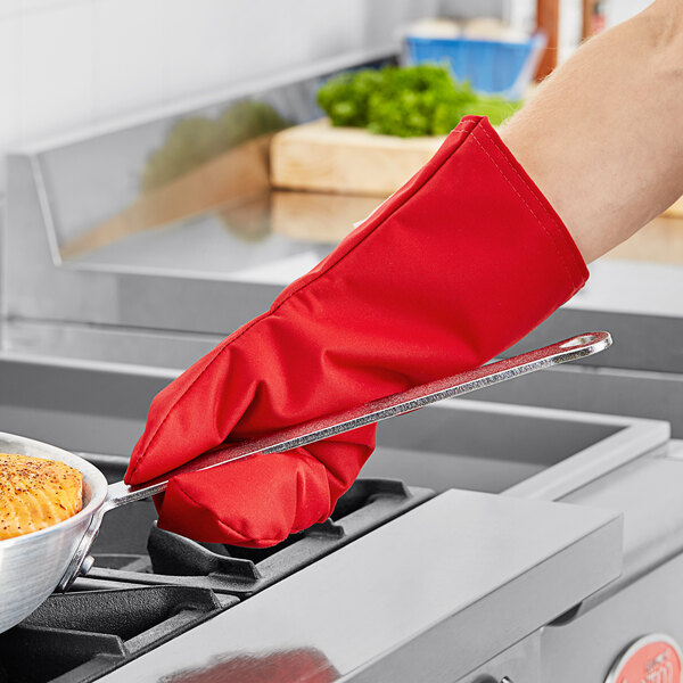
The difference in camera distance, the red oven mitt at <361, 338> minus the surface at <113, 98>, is -1.40 m.
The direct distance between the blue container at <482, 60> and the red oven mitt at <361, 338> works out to 2.14 m.
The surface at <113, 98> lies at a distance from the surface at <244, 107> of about 0.22 m.
